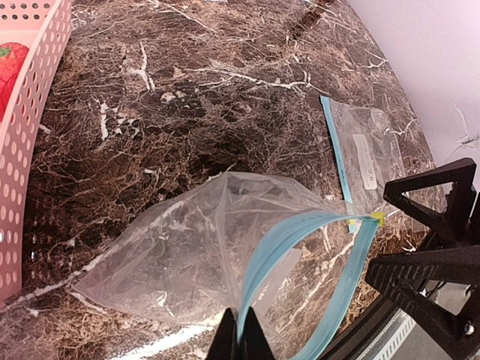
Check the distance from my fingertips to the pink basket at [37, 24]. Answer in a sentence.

I'd put it at 32.2 cm.

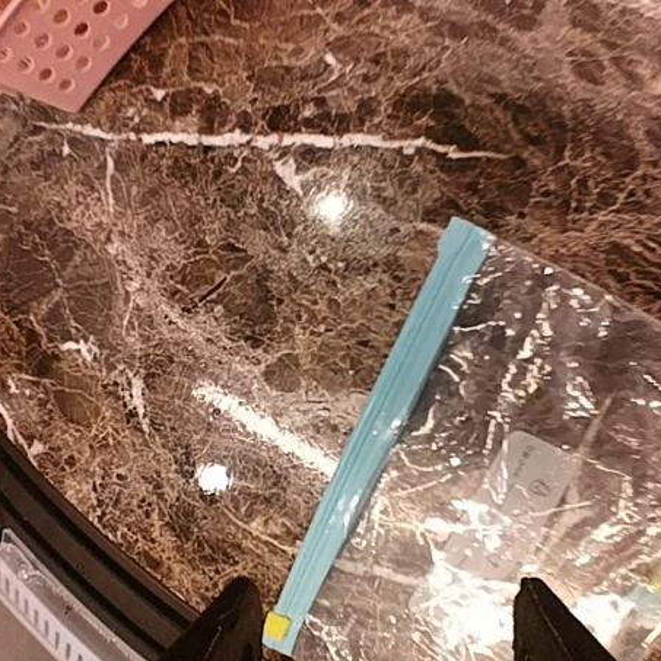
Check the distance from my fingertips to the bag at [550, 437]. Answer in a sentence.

I'd put it at 10.1 cm.

